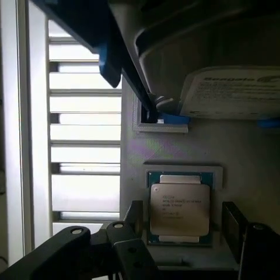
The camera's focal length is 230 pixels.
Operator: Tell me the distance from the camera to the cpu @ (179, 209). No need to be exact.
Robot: 16 cm
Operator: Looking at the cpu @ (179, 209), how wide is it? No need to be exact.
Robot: 4 cm
